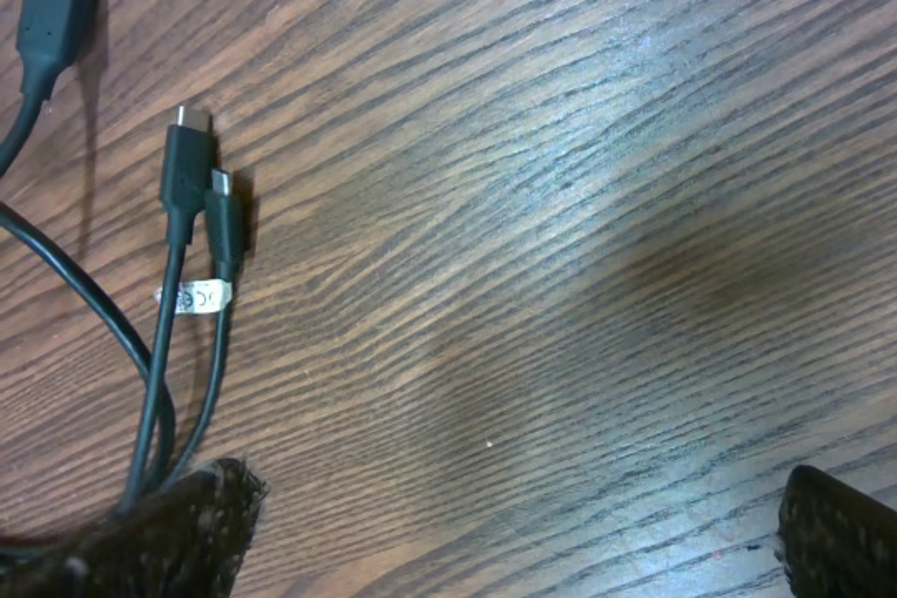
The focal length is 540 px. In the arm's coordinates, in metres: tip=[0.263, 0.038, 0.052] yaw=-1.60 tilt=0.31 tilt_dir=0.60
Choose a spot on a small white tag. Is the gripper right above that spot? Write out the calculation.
Small white tag: pixel (205, 296)
Where the gripper would land: (567, 378)
Error right in the picture ≈ -0.117 m
Error up in the picture ≈ 0.020 m
Picture right, in the arm's axes = (cos(yaw), sin(yaw)) = (cos(-1.60), sin(-1.60)) = (-0.029, -1.000)
Picture up, in the arm's axes = (-sin(yaw), cos(yaw)) = (1.000, -0.029)
Move = error right × picture right + error up × picture up = -0.117 × (-0.029, -1.000) + 0.020 × (1.000, -0.029) = (0.023, 0.116) m
New position = tip + move = (0.263, 0.038) + (0.023, 0.116) = (0.286, 0.154) m
Length of the move = √(0.023² + 0.116²) = 0.118 m
Lined up (within 0.02 m)? 0.118 ≥ 0.02, so no
